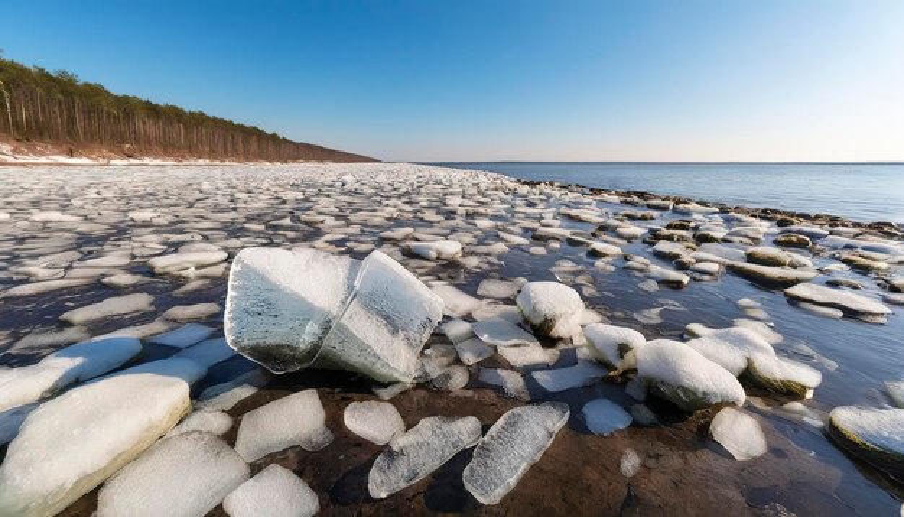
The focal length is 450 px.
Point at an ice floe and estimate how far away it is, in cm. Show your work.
Location: (420, 452)
Edge pixels: (367, 485), (477, 419)
Apparent size = √((477 − 367)² + (485 − 419)²) = 128 px
True size ≈ 34.0 cm
Depth = focal length × true size / apparent size = 450 × 34.0 / 128 = 119.5 cm
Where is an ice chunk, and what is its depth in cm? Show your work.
Location: (329, 312)
Edge pixels: (228, 298), (433, 327)
Apparent size = √((433 − 228)² + (327 − 298)²) = 207 px
True size ≈ 64.1 cm
Depth = focal length × true size / apparent size = 450 × 64.1 / 207 = 139.3 cm
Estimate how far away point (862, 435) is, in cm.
125.1
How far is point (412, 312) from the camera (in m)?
1.545
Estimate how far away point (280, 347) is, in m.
1.358
